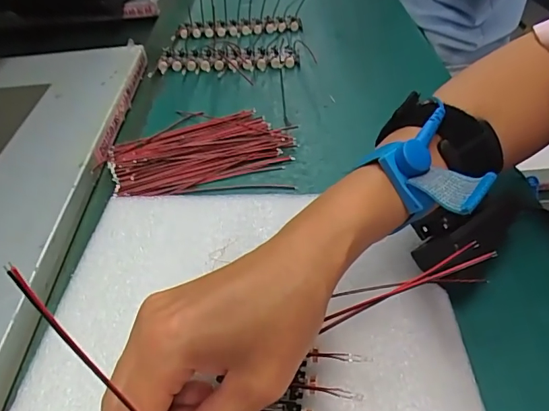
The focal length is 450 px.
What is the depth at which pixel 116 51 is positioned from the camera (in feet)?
1.730

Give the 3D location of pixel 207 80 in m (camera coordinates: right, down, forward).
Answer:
(-0.074, -0.138, 0.501)

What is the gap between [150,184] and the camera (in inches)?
13.96

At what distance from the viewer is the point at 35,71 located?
1.631 ft

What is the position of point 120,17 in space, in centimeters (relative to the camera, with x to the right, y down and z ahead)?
(-23.3, -28.4, 68.5)

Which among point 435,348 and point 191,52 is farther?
point 191,52

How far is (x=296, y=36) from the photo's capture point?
57.8 cm

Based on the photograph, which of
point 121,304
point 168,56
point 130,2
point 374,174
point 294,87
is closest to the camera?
point 374,174

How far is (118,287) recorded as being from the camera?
0.267 meters

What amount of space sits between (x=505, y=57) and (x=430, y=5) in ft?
2.867

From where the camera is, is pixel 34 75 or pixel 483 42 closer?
pixel 34 75

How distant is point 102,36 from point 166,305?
63.2cm

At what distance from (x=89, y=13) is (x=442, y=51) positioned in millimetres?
753

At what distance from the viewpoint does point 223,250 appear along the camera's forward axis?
11.17 inches

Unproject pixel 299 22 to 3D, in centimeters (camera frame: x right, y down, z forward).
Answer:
(3.3, -24.2, 59.7)

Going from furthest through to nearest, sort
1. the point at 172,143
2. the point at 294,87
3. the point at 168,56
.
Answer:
the point at 168,56, the point at 294,87, the point at 172,143

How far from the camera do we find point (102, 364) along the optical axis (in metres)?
0.230

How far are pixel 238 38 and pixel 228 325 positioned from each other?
0.494 meters

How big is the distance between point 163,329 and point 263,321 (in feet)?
0.118

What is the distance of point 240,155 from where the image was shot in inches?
14.73

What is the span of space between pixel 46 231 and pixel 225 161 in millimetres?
142

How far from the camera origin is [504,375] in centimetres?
21.9

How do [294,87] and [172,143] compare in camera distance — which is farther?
[294,87]
